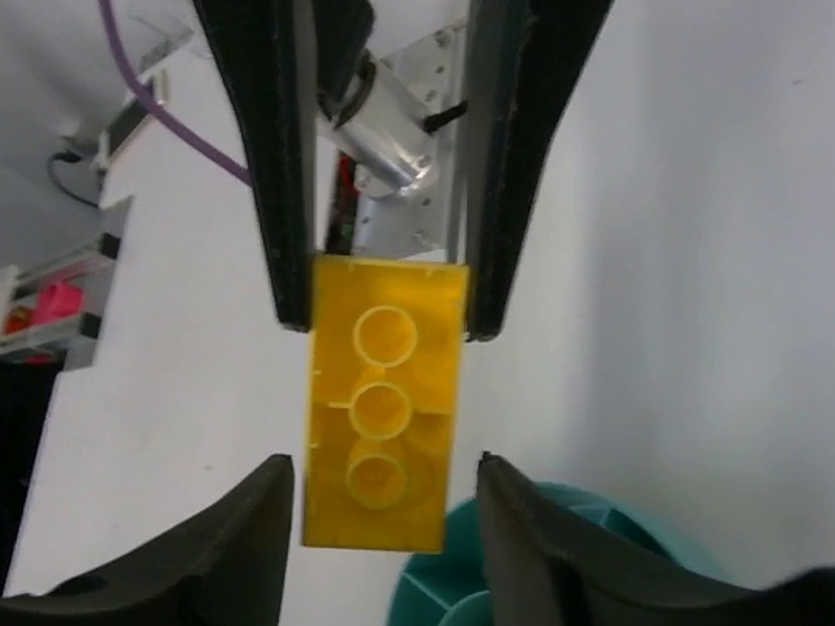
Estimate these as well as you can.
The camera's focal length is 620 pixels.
- forward TCP travel left to the yellow lego seen at (387, 318) (cm): 1
